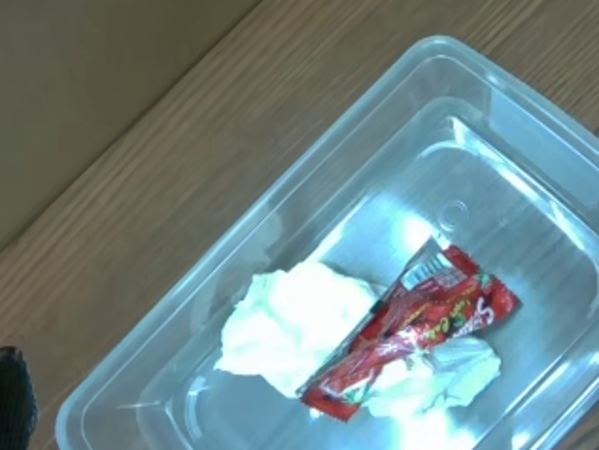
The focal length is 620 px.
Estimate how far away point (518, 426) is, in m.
0.360
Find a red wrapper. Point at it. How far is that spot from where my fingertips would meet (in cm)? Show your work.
Where the fingertips would meet: at (322, 382), depth ≈ 9.5 cm
Red wrapper: at (448, 299), depth ≈ 36.3 cm
Forward = object depth - fingertip depth = 36.3 - 9.5 = 26.8 cm
Right of the fingertips ≈ 7.4 cm
Down from the fingertips ≈ 4.9 cm
Straight-line distance = √(forward² + right² + down²) = √(26.8² + 7.4² + 4.9²) = 28.2 cm
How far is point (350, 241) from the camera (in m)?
0.431
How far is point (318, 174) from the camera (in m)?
0.364
